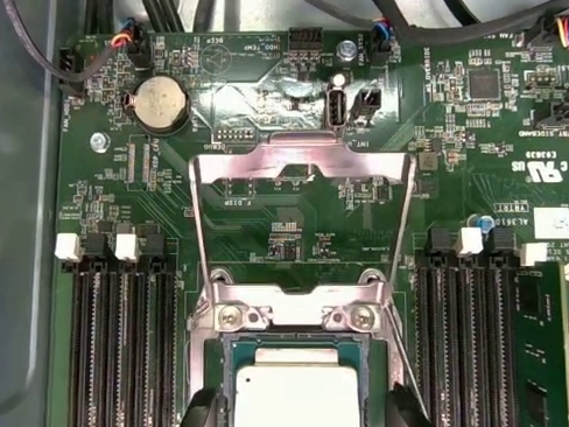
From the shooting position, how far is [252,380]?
0.158 meters

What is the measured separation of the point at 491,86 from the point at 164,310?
0.484 feet

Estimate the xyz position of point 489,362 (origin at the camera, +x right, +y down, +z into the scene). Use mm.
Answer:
(71, 52, 164)

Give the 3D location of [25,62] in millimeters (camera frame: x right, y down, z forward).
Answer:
(-90, -52, 154)

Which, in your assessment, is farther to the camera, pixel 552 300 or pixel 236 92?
pixel 236 92

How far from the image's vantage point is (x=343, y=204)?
0.172m

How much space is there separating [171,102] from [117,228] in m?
0.051

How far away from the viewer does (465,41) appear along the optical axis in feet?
0.587

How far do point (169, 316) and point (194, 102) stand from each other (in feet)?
0.265

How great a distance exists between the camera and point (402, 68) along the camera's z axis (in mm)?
177

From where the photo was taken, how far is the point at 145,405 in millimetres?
163

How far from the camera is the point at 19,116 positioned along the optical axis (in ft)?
0.498

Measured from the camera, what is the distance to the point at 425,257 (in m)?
0.165

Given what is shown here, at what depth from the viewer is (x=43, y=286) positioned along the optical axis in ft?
0.535

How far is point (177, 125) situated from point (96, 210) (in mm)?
44

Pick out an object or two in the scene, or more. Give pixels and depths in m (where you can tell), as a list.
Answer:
- coin battery (160, 103): 0.169 m
- chip (296, 424): 0.157 m
- cpu cover (302, 160)
